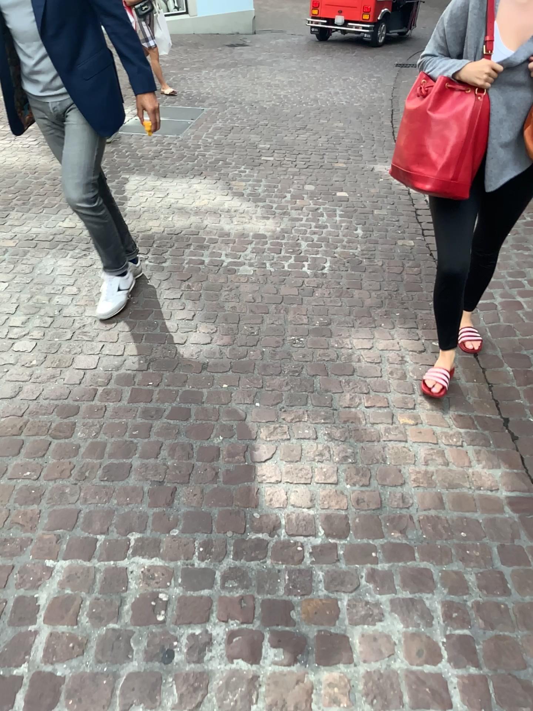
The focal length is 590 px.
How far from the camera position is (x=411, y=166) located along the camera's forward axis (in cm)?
191

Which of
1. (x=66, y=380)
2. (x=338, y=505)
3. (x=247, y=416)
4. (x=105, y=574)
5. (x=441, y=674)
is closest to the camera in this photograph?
(x=441, y=674)

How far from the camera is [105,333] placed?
8.77 feet

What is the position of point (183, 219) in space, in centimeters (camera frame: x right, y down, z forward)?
(-53, -83, 383)

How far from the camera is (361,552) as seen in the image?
1709 mm

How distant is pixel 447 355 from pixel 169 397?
1096 millimetres

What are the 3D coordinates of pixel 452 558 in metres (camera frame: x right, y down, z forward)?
(0.54, 0.61, 1.70)

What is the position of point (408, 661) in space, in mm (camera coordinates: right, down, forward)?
(351, 770, 1450)

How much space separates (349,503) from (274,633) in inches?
19.7

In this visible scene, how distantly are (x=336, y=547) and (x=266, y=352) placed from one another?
104 cm

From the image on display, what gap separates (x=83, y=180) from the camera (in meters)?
2.55

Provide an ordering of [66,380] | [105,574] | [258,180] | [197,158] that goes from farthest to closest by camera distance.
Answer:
[197,158]
[258,180]
[66,380]
[105,574]

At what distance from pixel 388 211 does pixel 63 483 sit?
295 cm

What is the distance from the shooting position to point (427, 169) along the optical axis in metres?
1.89

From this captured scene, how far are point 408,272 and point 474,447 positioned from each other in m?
1.41

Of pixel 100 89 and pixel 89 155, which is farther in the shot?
pixel 89 155

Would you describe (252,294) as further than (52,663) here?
Yes

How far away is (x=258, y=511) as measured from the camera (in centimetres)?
183

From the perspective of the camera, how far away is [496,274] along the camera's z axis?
3121 millimetres

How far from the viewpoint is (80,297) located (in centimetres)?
295

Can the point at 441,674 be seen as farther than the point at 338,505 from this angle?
No

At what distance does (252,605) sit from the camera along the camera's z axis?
1.56 meters

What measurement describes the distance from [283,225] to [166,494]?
2.33m
